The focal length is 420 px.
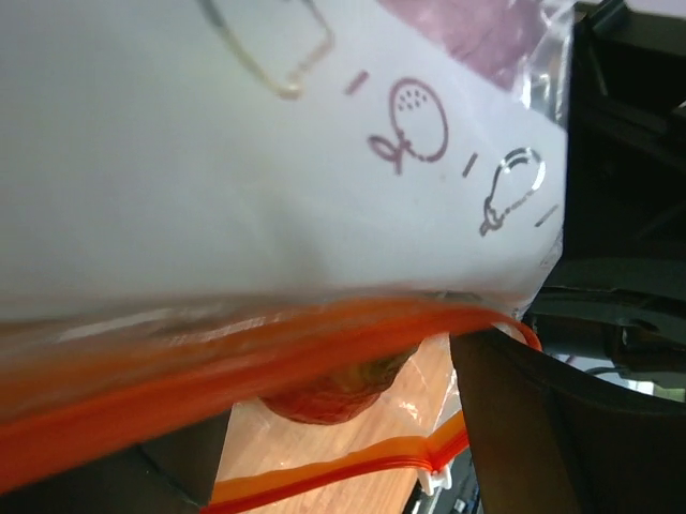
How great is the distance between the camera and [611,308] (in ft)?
0.36

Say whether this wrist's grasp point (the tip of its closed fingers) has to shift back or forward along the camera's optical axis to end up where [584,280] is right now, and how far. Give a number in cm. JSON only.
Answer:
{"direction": "back", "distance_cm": 4.6}

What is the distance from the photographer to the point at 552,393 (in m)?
0.07

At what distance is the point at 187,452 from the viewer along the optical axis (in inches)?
3.83

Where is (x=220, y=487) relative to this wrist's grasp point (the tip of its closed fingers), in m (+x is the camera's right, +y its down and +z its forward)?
(-0.046, 0.064, 0.001)

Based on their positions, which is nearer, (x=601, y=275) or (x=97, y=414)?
(x=97, y=414)

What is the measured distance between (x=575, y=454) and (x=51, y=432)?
76mm

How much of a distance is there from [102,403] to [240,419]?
100 mm

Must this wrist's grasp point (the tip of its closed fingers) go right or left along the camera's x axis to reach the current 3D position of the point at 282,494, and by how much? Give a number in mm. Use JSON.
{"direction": "left", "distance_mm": 27}

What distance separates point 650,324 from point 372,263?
8.5 centimetres

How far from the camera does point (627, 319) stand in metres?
0.11

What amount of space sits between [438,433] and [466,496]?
0.07 metres

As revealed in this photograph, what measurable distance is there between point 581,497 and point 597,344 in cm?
28.5

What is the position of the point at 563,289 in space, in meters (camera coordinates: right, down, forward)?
(0.059, 0.008, 0.115)

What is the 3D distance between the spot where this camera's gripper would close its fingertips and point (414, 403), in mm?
120

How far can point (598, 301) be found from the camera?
0.11m

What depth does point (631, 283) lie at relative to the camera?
0.10 metres

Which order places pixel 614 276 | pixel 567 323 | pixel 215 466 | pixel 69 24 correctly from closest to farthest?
pixel 69 24
pixel 614 276
pixel 215 466
pixel 567 323

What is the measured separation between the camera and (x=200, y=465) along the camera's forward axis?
0.11 m

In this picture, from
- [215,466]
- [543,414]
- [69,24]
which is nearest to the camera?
[69,24]

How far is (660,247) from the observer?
0.09m

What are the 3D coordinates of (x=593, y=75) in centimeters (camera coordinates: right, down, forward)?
(6.6, -5.0, 11.2)

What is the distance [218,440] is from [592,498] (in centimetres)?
9.5

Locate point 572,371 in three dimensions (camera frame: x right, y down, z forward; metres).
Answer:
(0.048, 0.024, 0.089)

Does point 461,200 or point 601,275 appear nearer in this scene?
point 461,200

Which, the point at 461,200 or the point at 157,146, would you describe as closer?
the point at 157,146

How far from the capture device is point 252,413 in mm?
160
